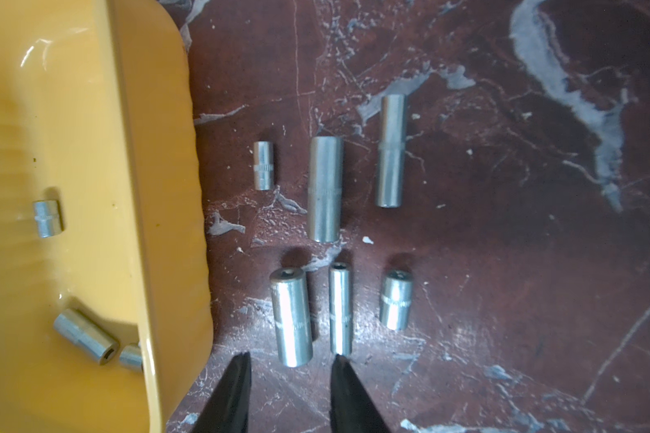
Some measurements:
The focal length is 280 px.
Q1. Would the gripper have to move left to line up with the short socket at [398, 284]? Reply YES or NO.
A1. NO.

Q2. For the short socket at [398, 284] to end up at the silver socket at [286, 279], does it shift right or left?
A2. Left.

